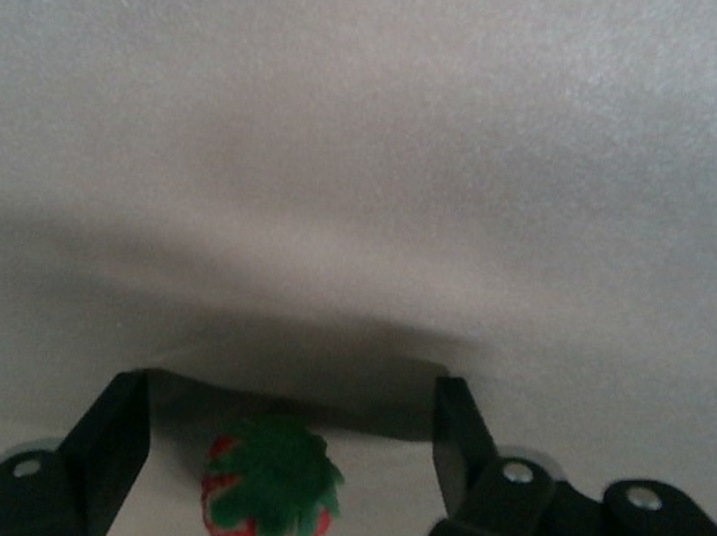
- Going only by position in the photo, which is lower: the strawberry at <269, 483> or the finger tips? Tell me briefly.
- The strawberry at <269, 483> is lower in the photo.
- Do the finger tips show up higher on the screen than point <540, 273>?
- No.
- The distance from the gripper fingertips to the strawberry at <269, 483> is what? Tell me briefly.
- The straight-line distance between the gripper tips and the strawberry at <269, 483> is 3.5 centimetres.
